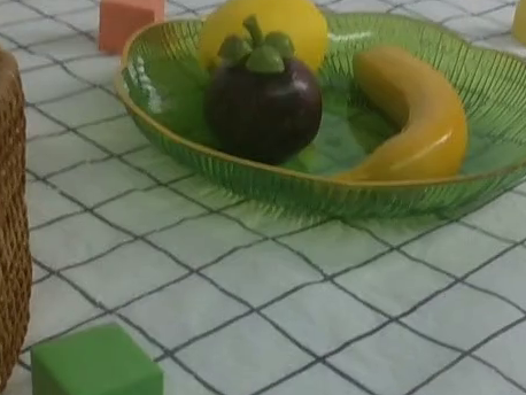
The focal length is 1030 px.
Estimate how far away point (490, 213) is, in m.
0.536
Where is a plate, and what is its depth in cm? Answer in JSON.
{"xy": [516, 117], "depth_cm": 60.2}
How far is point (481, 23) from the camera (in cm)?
78.7
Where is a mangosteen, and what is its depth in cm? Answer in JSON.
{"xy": [261, 106], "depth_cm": 53.4}
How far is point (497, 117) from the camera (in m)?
0.615
